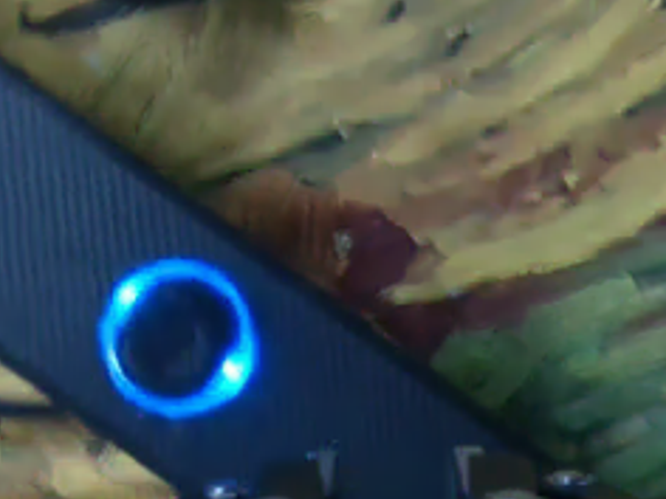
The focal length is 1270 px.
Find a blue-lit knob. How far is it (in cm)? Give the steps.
Location: (176, 331)
Edge pixels: (152, 263), (202, 413)
Span in pixels = sqrt((202 - 152)^2 + (413 - 263)^2) = 158 px
Real span ≈ 3.7 cm
Distance from the camera = focal length * real span / span in pixels = 1270 * 3.7 / 158 = 29.7 cm
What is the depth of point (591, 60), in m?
0.350
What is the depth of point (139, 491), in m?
0.349
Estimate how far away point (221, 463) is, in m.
0.296
